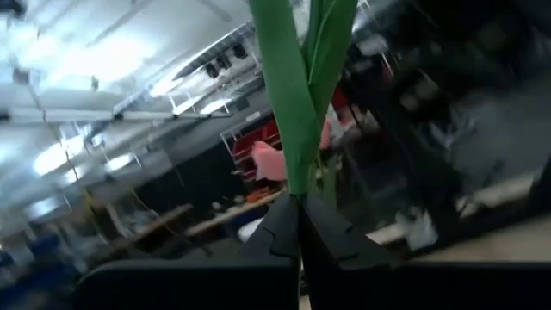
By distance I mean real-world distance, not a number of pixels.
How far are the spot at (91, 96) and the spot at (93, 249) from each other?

6.4 feet.

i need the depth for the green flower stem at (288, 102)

0.3 feet.

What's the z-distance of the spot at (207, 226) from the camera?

9.9 feet.

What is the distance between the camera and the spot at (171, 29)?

10.7 feet.

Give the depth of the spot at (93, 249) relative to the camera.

10.9 feet.

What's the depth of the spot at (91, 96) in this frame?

11.9 feet.

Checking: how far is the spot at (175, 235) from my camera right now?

12.0 feet.

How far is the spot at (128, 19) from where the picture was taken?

9.5 feet.

